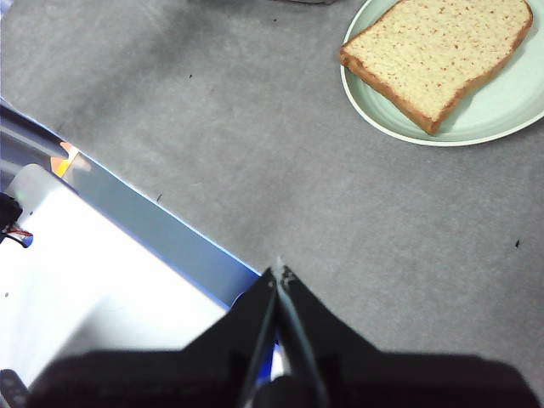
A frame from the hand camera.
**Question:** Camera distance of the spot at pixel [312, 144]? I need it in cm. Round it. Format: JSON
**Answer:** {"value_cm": 38}

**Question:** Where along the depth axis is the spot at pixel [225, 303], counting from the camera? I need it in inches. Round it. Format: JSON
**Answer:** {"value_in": 15}

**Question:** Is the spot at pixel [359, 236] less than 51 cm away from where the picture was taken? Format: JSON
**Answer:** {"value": true}

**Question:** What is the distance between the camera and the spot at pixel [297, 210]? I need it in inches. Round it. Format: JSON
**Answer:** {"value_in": 14}

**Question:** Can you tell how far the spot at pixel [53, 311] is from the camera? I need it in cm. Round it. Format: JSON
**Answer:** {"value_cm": 44}

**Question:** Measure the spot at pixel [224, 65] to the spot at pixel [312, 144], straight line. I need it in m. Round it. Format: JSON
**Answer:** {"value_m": 0.16}

